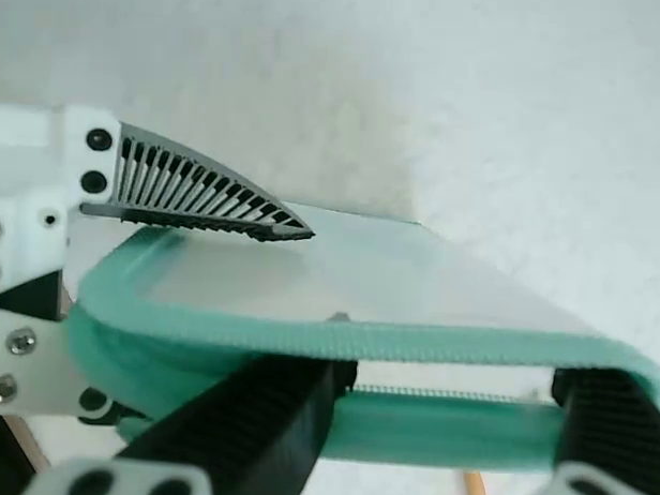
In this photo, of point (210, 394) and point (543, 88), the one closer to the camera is point (210, 394).
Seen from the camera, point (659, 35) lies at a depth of 31.2 centimeters.
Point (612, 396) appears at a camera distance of 9.8 centimeters.
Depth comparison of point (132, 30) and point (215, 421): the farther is point (132, 30).
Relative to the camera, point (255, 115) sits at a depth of 27.6 centimeters.
